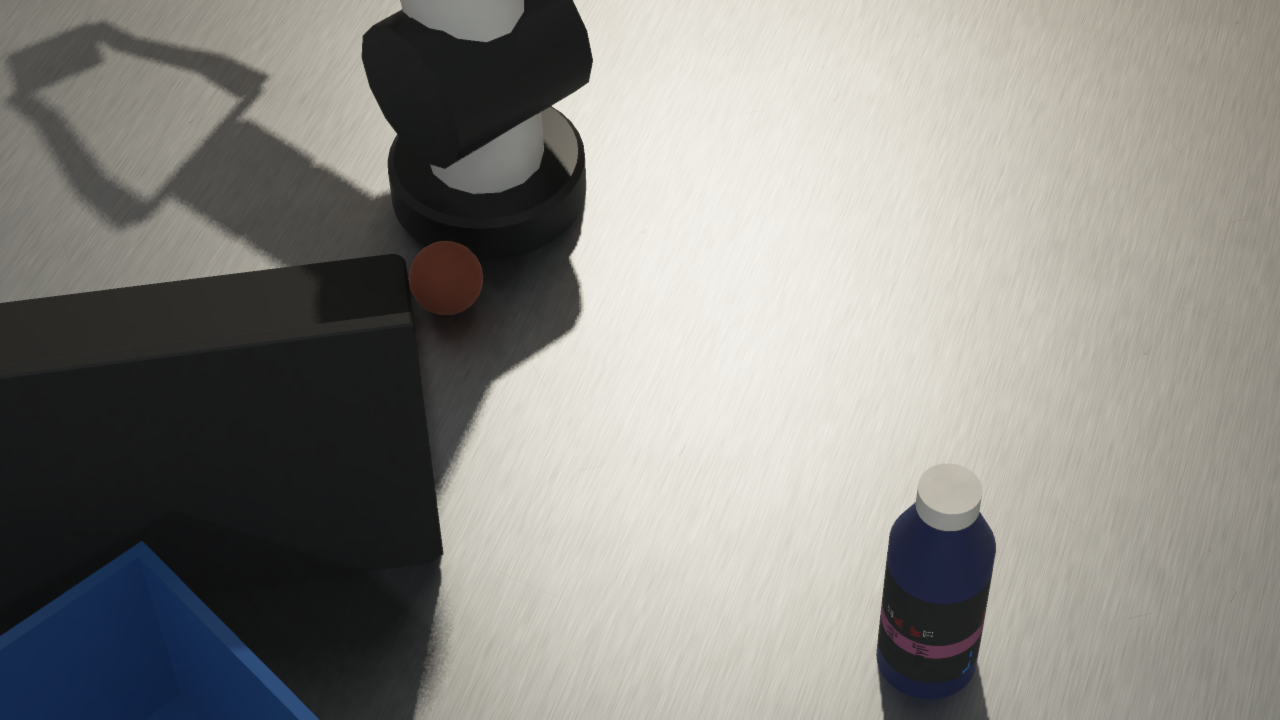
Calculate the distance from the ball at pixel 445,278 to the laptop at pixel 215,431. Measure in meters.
0.25 m.
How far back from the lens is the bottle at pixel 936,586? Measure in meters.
1.08 m.
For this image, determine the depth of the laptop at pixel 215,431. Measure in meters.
1.08 m.
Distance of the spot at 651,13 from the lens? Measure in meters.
1.50 m.
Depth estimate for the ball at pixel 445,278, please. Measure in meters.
1.29 m.
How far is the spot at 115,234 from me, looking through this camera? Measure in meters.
1.37 m.
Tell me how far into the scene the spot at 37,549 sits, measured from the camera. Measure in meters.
1.14 m.
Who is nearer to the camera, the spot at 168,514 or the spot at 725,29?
The spot at 168,514.
